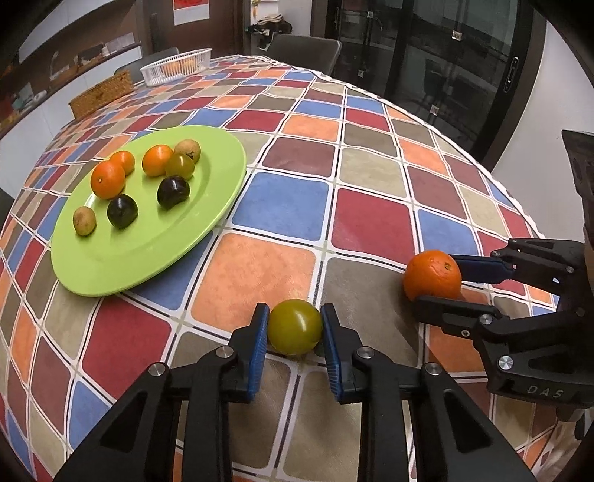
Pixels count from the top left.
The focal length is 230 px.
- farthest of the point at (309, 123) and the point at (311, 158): The point at (309, 123)
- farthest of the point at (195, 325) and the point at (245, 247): The point at (245, 247)
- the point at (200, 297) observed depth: 13.5 cm
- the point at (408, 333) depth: 12.7 cm
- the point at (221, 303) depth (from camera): 13.4 cm
